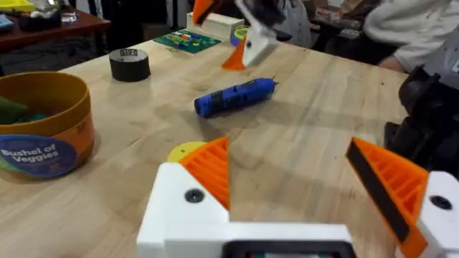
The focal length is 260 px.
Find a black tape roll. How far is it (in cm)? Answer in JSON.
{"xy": [130, 64], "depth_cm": 57.5}
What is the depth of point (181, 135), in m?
0.459
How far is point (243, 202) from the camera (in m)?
0.355
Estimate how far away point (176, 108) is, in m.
0.527
